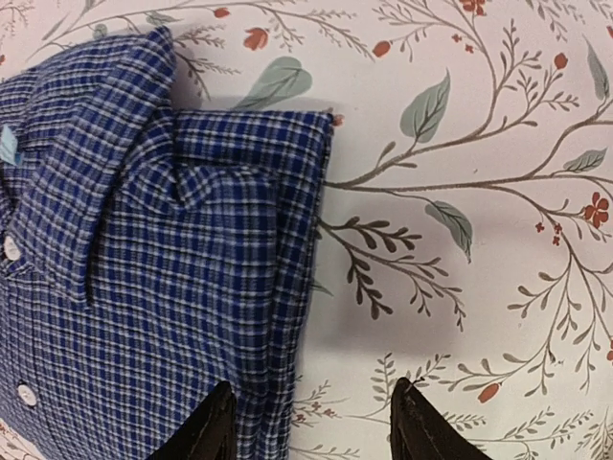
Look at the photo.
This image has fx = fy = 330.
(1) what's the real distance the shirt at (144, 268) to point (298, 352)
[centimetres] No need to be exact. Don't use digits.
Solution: Seven centimetres
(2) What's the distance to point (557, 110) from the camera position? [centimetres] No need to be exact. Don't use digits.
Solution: Ten centimetres
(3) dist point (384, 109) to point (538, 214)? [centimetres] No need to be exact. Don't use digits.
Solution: Eight centimetres
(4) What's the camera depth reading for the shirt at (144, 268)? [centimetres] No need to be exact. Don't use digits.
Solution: Eleven centimetres
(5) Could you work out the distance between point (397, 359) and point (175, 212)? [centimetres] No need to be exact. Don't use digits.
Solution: Ten centimetres
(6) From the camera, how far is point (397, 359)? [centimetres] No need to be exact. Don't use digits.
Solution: Twelve centimetres
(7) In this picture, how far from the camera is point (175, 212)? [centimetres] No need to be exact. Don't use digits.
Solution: Ten centimetres
